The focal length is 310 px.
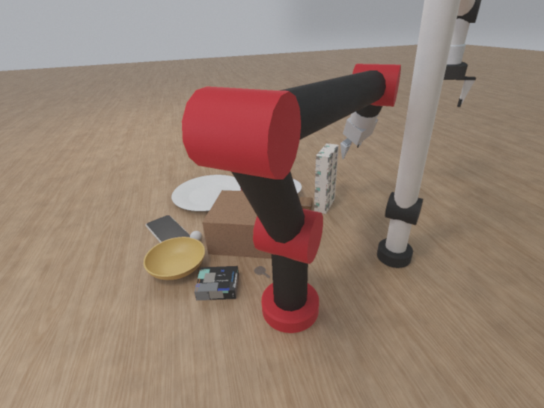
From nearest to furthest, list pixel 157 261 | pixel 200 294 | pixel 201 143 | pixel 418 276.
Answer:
pixel 201 143
pixel 200 294
pixel 418 276
pixel 157 261

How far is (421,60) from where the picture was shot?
47.0 centimetres

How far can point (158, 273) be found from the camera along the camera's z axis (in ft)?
2.373

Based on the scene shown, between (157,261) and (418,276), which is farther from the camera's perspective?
(157,261)

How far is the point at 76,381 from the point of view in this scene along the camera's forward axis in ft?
1.717

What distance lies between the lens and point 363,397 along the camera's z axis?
1.579 ft

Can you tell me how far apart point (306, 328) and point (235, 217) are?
0.298 meters

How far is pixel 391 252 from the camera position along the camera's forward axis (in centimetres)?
70.9

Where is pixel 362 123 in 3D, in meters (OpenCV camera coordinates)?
(0.223, -0.198, 0.761)

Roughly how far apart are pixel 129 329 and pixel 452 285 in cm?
66.7

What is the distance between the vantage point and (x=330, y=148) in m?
0.878

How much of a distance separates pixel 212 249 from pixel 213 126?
0.524 metres

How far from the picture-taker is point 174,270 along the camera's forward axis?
0.733m

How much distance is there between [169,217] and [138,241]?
0.375 ft

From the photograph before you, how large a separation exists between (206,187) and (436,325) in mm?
787

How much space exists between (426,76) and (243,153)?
360 mm

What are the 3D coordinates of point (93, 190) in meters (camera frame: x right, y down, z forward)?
(-0.626, -0.047, 1.103)

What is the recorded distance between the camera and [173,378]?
52.0cm

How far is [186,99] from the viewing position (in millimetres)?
2284

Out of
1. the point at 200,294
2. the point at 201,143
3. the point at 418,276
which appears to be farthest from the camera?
the point at 418,276

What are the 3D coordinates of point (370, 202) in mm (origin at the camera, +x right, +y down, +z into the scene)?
(306, -6, 967)

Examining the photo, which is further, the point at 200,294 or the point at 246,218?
the point at 246,218

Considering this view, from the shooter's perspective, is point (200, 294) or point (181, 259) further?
point (181, 259)
